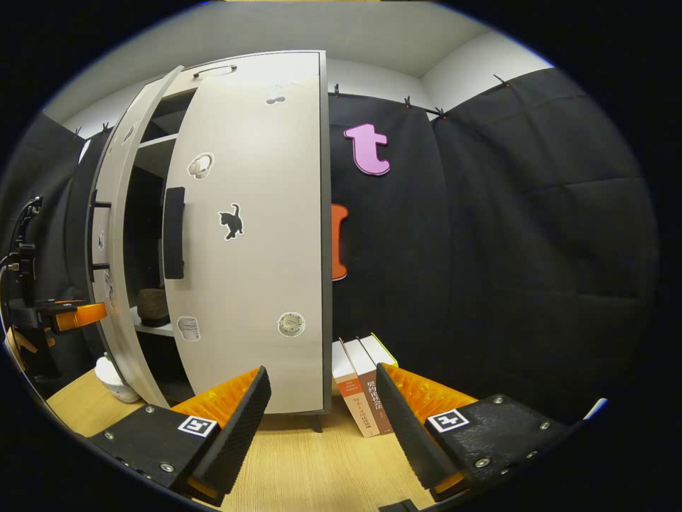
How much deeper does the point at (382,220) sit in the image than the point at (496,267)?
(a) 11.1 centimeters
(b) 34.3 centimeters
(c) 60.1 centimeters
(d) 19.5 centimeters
(d)
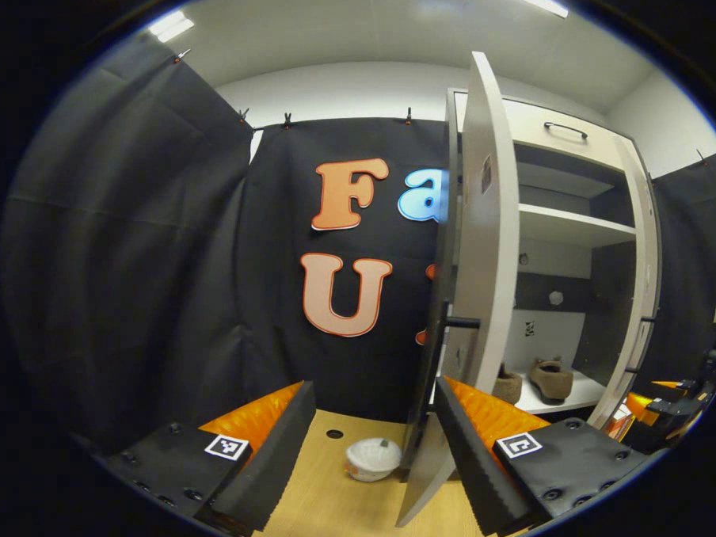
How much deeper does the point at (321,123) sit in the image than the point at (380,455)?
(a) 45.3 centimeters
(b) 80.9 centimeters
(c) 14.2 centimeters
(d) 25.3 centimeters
(a)
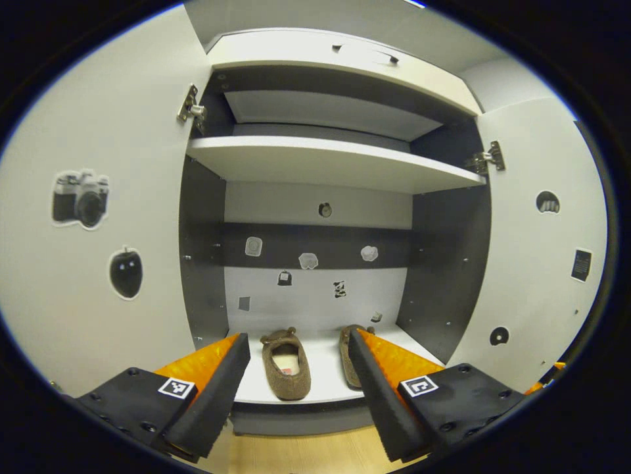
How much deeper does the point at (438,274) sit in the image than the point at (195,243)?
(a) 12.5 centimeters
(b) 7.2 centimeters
(a)
